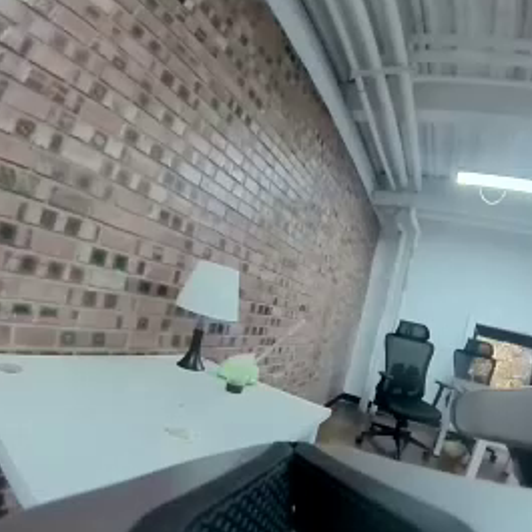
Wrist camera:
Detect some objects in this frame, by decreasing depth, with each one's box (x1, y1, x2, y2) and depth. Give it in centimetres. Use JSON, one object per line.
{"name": "black office chair", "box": [434, 339, 498, 464], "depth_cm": 282.0}
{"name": "black office chair", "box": [355, 329, 442, 460], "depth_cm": 268.1}
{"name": "white table lamp", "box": [177, 261, 239, 371], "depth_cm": 91.2}
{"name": "green object", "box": [217, 353, 259, 389], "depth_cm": 86.1}

